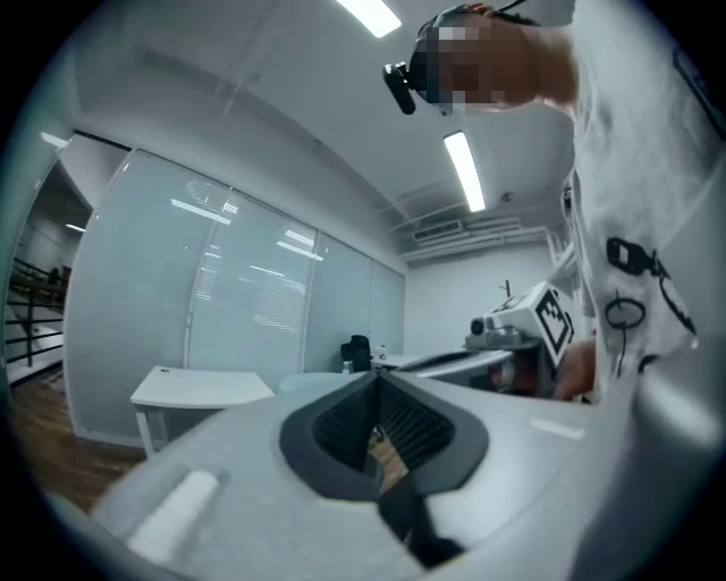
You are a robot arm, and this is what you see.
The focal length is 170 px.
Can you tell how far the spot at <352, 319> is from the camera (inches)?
~108.9 inches.
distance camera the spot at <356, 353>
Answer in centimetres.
~256.5 centimetres.
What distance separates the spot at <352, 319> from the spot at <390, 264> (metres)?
~1.541 metres.
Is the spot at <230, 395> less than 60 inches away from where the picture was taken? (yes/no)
Yes.
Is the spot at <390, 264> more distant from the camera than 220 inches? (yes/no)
No.
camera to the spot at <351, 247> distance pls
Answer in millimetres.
~2812 millimetres.
